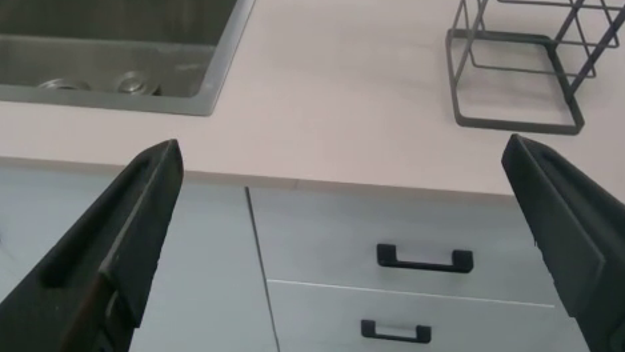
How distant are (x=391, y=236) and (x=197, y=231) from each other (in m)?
0.199

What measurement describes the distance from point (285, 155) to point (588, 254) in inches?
12.29

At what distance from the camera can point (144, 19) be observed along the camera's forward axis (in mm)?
734

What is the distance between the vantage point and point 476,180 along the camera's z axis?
1.237 feet

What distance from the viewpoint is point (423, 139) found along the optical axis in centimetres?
40.7

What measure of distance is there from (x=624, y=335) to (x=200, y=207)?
14.77 inches

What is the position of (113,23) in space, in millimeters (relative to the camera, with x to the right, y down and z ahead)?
(-344, -264, 746)

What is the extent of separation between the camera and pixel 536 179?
0.111 meters

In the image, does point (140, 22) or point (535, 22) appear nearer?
point (535, 22)

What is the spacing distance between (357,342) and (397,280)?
0.819ft

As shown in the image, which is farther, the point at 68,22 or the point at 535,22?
the point at 68,22

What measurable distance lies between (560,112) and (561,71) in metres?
0.066

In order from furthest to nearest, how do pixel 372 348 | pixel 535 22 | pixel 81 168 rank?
pixel 372 348 > pixel 535 22 > pixel 81 168

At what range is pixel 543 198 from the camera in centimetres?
10.7

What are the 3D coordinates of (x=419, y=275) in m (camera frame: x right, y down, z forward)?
(0.121, 0.113, 0.493)

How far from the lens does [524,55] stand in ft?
1.628

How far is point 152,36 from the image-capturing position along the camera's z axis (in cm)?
75.2

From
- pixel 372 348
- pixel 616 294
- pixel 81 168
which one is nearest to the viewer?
pixel 616 294

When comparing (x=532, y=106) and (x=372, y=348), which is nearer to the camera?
(x=532, y=106)

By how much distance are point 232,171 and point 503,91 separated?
293mm

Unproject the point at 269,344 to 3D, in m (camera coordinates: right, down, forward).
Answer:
(-0.075, 0.295, 0.762)

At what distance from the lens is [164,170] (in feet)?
0.374

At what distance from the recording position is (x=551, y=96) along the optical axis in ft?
1.478
